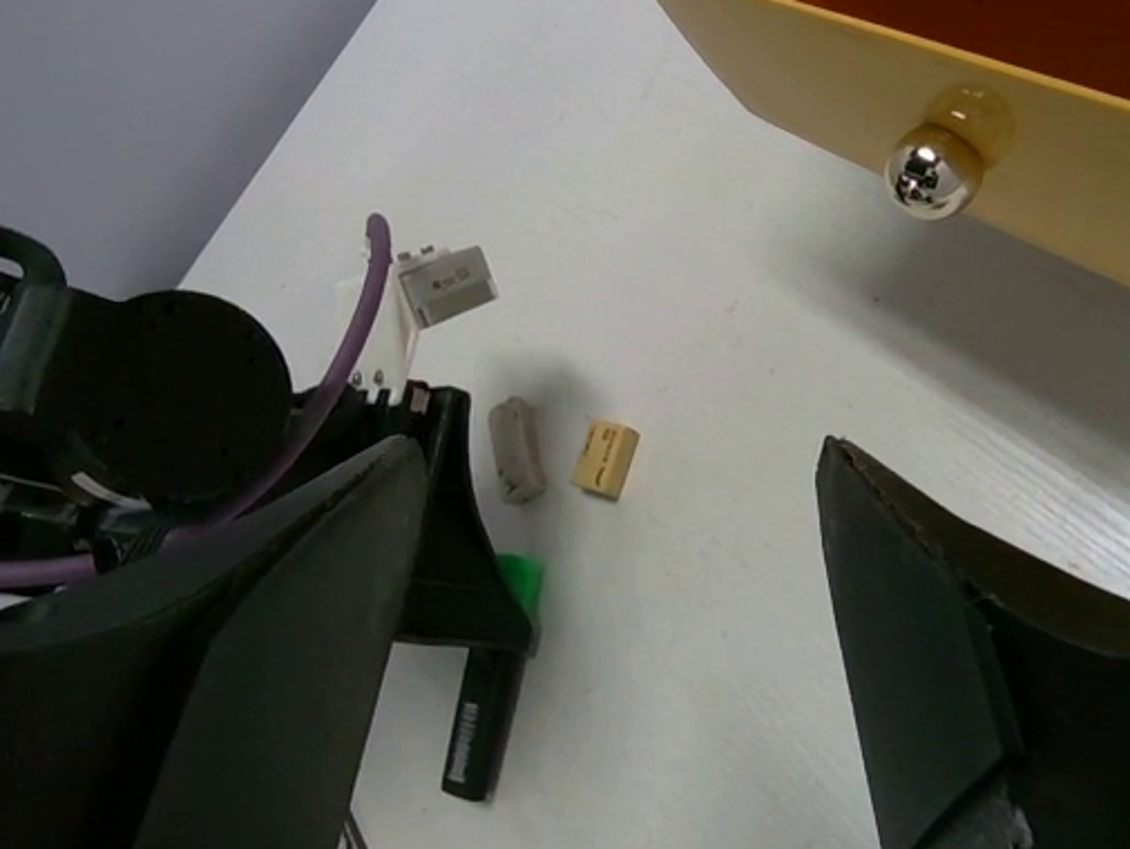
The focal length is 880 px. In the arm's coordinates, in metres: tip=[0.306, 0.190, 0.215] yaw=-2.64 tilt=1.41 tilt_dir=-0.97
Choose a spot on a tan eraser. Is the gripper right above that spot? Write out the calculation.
Tan eraser: at (608, 452)
Where the gripper would land: (960, 644)
Gap right in the image ≈ -0.141 m
Gap up in the image ≈ 0.098 m
Image right, in the arm's axes = (cos(yaw), sin(yaw)) = (cos(-2.64), sin(-2.64)) = (-0.877, -0.481)
Image up, in the arm's axes = (-sin(yaw), cos(yaw)) = (0.481, -0.877)
Move = gap right × image right + gap up × image up = -0.141 × (-0.877, -0.481) + 0.098 × (0.481, -0.877) = (0.171, -0.018) m
Goal = tip + move = (0.306, 0.190) + (0.171, -0.018) = (0.477, 0.172) m
Length of the move = √(0.171² + (-0.018)²) = 0.172 m
Lined up (within 0.02 m)? 0.172 ≥ 0.02, so no
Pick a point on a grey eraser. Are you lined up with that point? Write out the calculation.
Grey eraser: at (510, 418)
Where the gripper would land: (960, 644)
Gap right in the image ≈ -0.204 m
Gap up in the image ≈ 0.130 m
Image right, in the arm's axes = (cos(yaw), sin(yaw)) = (cos(-2.64), sin(-2.64)) = (-0.877, -0.481)
Image up, in the arm's axes = (-sin(yaw), cos(yaw)) = (0.481, -0.877)
Move = gap right × image right + gap up × image up = -0.204 × (-0.877, -0.481) + 0.130 × (0.481, -0.877) = (0.241, -0.016) m
Goal = tip + move = (0.306, 0.190) + (0.241, -0.016) = (0.547, 0.174) m
Length of the move = √(0.241² + (-0.016)²) = 0.242 m
Lined up (within 0.02 m)? 0.242 ≥ 0.02, so no
